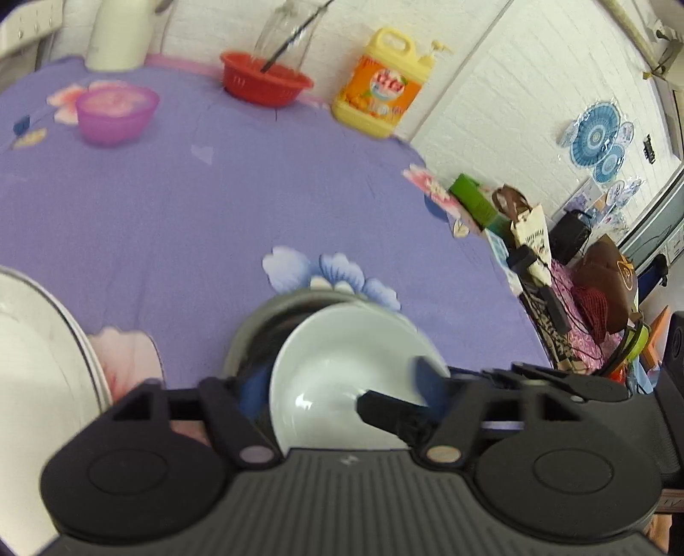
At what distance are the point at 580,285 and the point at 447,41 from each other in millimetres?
1022

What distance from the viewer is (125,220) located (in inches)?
7.84

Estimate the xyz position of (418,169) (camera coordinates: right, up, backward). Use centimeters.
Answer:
(13.5, 23.9, -62.2)

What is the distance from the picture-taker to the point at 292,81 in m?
0.439

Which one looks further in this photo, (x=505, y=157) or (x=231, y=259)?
(x=505, y=157)

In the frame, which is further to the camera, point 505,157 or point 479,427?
point 505,157

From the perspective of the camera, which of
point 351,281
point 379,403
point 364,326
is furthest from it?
point 351,281

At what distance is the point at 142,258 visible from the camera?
0.190 metres

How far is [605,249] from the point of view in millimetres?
1103

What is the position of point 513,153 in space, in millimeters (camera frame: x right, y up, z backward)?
(519, 426, -875)

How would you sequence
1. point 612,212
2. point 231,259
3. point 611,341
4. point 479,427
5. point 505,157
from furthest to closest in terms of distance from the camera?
point 612,212 → point 611,341 → point 505,157 → point 231,259 → point 479,427

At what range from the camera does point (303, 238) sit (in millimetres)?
292

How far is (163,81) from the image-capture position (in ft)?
1.256

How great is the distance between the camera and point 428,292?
13.27 inches

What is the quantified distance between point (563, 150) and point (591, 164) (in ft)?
0.751

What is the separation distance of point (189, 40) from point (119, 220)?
1.757ft

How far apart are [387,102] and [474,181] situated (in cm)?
48.4

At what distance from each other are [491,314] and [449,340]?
0.113 meters

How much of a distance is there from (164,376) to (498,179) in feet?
3.542

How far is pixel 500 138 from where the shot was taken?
82.1cm

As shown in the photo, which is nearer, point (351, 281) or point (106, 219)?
point (106, 219)

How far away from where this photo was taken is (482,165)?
896 millimetres

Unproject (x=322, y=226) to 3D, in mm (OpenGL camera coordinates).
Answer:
(-31, 60, -322)
